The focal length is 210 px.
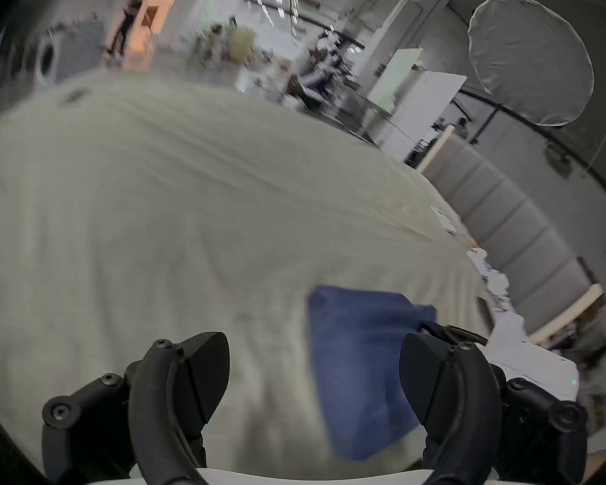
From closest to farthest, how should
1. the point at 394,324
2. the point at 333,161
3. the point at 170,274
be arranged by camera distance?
1. the point at 170,274
2. the point at 394,324
3. the point at 333,161

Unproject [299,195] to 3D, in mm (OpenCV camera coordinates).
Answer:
(-6, -81, 369)

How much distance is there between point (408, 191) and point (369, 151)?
0.302m

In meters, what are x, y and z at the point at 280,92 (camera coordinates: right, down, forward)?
(-0.487, -2.985, 3.619)

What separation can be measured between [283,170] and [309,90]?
3781 millimetres

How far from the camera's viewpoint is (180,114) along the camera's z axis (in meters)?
0.403

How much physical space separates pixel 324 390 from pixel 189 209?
249 mm

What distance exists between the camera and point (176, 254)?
0.643 ft

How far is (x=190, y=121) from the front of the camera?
39.5 centimetres

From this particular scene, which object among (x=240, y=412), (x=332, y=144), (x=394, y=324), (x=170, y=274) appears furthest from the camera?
(x=332, y=144)

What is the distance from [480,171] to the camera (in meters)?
0.785

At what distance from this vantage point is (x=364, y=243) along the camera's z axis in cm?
36.3

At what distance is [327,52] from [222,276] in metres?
4.138

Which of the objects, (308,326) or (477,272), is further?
(477,272)

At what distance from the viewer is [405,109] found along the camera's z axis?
2809 millimetres

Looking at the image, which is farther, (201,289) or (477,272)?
(477,272)

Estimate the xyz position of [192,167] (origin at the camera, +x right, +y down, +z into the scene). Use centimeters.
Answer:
(-17.2, -11.5, 29.4)

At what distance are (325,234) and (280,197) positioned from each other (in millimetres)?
94

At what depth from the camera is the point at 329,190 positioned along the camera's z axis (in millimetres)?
434

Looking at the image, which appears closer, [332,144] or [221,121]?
[221,121]

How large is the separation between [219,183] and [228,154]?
0.341 ft

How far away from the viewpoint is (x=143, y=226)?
19.3 centimetres

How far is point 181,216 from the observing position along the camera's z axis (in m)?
0.227
